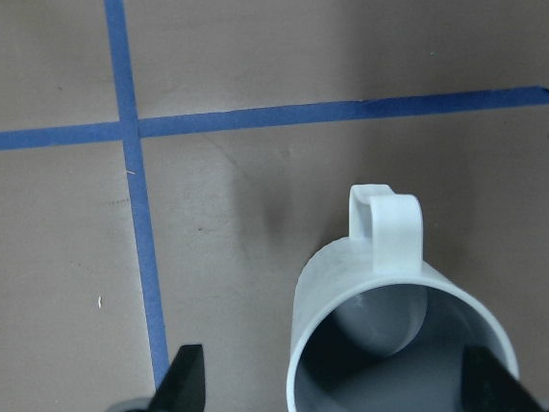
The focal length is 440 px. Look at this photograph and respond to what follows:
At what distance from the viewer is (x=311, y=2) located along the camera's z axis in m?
0.23

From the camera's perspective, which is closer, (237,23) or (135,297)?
(237,23)

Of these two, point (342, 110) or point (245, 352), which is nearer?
point (342, 110)

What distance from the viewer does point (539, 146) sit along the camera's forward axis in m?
0.23

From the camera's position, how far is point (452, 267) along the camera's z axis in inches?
9.62

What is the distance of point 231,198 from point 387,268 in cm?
10.7

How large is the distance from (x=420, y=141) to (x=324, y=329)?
0.373ft

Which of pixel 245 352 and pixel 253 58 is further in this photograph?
pixel 245 352

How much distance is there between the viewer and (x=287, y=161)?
0.24 metres

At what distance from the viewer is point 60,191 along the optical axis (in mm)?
248

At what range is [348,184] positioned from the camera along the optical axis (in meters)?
0.24

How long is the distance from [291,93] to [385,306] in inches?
4.86

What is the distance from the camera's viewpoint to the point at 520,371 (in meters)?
0.25

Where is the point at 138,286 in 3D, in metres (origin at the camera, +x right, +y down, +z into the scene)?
(-0.077, 0.046, 0.254)

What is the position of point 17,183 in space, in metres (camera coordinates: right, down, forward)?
(-0.141, -0.012, 0.248)

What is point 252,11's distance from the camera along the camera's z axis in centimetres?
22.9

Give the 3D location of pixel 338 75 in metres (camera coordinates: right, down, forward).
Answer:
(0.034, -0.068, 0.232)

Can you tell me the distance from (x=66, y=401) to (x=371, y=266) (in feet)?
0.69

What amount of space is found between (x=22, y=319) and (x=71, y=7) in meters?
0.17

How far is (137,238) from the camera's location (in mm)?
250

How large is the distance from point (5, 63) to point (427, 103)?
0.22m
